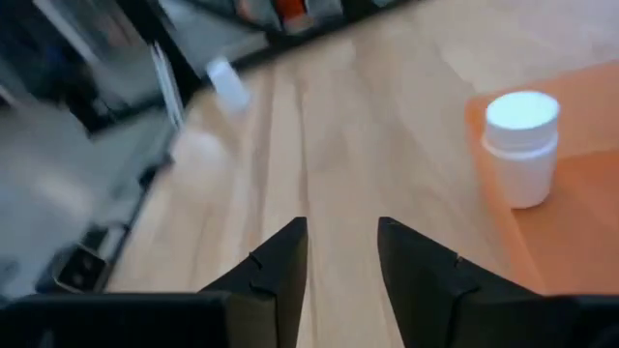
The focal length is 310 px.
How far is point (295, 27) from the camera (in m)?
0.596
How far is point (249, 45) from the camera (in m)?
0.648
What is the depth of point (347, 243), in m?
0.247
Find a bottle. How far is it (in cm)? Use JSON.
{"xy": [520, 134], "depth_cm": 16.8}
